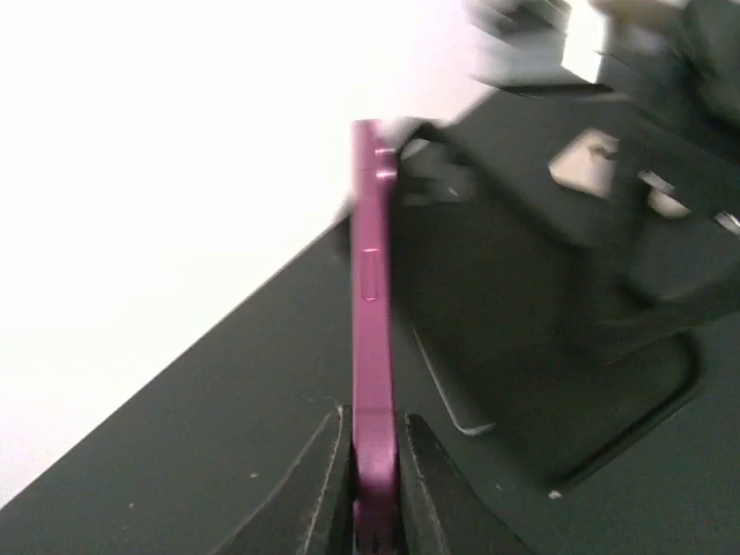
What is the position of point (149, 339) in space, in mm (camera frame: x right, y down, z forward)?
(-301, 79, 614)

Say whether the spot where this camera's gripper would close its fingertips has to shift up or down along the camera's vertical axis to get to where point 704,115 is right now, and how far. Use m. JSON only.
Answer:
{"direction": "up", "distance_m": 0.082}

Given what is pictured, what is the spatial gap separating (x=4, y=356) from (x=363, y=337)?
24.70 inches

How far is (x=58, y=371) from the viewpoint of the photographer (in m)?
0.57

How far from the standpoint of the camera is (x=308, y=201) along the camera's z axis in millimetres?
646

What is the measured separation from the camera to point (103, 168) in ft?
1.67

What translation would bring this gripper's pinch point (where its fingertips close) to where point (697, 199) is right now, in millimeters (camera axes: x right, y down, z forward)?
(94, -57, 35)

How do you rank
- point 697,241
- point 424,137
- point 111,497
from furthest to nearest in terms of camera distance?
point 424,137, point 111,497, point 697,241

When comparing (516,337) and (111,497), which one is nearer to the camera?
(516,337)

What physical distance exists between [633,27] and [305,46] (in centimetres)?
48.9

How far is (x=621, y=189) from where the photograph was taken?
14.5 centimetres

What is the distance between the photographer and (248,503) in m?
0.41

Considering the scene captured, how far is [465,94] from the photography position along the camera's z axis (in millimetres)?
697

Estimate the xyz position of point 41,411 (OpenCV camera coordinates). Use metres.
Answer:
(-0.429, 0.169, 0.583)

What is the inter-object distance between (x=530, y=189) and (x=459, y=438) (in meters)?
0.30

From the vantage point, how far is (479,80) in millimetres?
698

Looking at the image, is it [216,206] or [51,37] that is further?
[216,206]

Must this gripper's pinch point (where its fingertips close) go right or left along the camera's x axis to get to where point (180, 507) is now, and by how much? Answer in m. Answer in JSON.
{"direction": "left", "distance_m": 0.189}

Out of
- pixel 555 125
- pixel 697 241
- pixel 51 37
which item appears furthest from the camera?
pixel 555 125

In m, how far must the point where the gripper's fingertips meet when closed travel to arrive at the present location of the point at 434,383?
0.32

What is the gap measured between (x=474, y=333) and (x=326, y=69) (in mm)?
390

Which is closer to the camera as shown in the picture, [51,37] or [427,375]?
[427,375]

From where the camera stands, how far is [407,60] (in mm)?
629

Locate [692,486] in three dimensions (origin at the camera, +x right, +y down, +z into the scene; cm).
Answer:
(18.8, 12.1, 26.4)

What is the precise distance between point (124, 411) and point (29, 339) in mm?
151

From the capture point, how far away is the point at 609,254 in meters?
0.16

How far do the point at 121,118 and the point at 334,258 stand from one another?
0.30m
